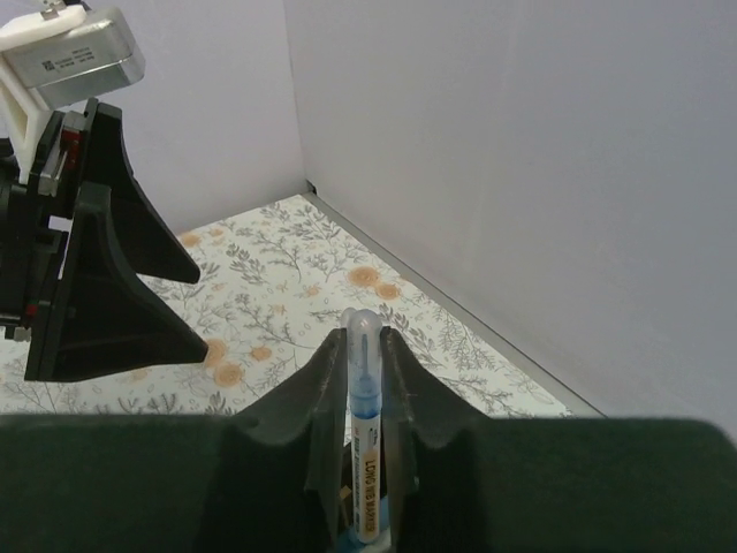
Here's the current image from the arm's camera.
Query: Is point x=134, y=351 nearer the camera than point x=670, y=177 is? Return a boolean.
Result: true
Query: How far into the scene is point x=388, y=86, counting from the camera?
Result: 51.5 cm
Query: How much distance separates the camera from point x=88, y=472?
Result: 3.2 cm
Query: I want to know how far point x=598, y=351 is from the camera.
Result: 41.0 cm
Query: Depth reading at point x=244, y=67?
Result: 62.9 cm
Query: Give an estimate of the distance between point x=388, y=86 and point x=244, y=67.
Result: 24.0 cm
Query: does point x=62, y=89 sit further than 7 cm away from the lens
Return a boolean.
Result: true
Query: If you measured straight from point x=88, y=472 to point x=62, y=89 with a ruler, what would you get?
Result: 19.3 cm
